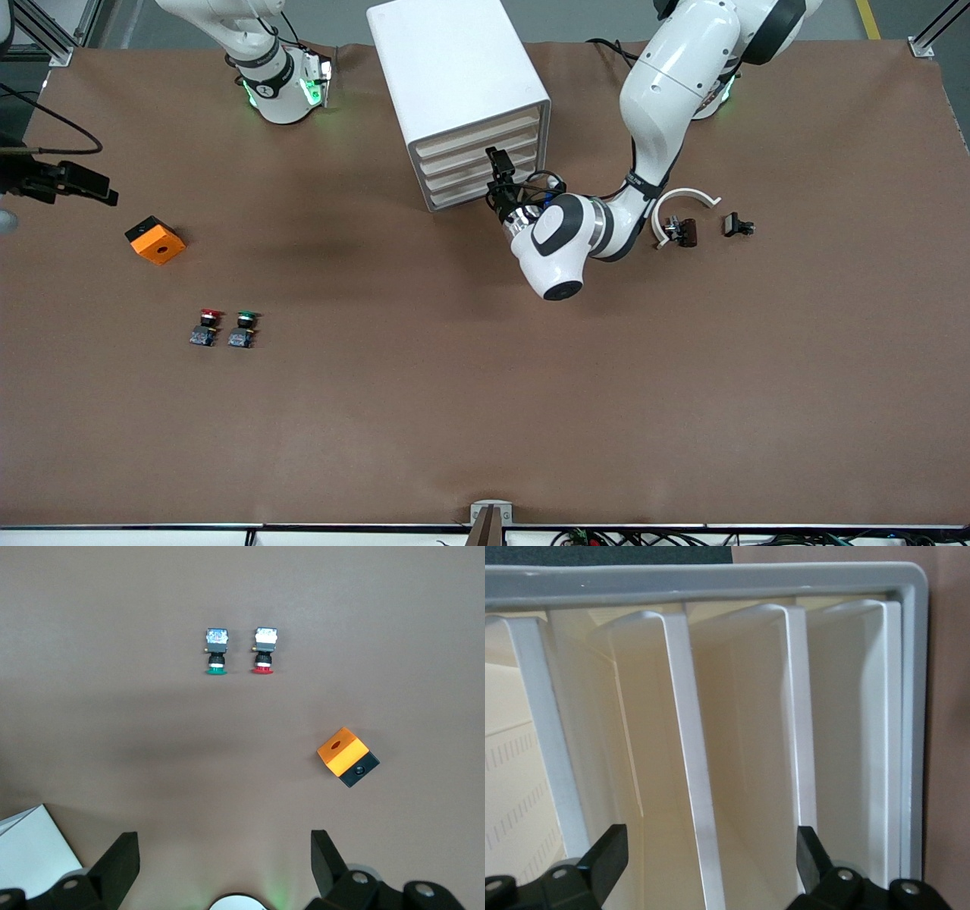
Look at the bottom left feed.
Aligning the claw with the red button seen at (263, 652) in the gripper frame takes 4.8 centimetres to the right and 15.2 centimetres up.
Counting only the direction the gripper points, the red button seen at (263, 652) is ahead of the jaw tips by 37.2 centimetres.
